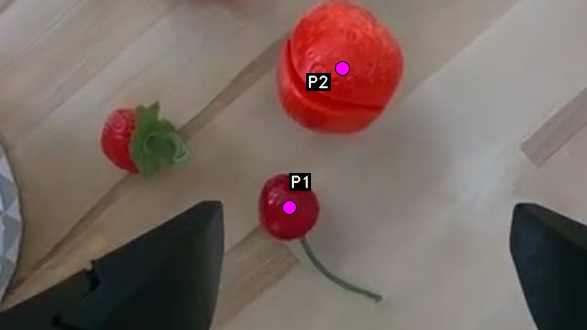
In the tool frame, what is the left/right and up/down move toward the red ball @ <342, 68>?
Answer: 4 millimetres to the left, then 15 millimetres up
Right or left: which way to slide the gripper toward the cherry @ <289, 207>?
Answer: left
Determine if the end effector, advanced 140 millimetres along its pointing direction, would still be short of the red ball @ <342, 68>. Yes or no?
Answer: no
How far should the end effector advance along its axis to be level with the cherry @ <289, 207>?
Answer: about 77 millimetres
